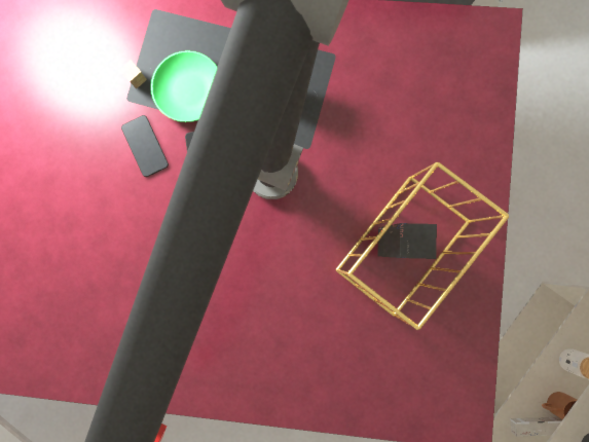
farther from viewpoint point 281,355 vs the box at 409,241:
point 281,355
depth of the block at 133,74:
110.2 centimetres
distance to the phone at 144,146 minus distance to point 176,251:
70.9 centimetres
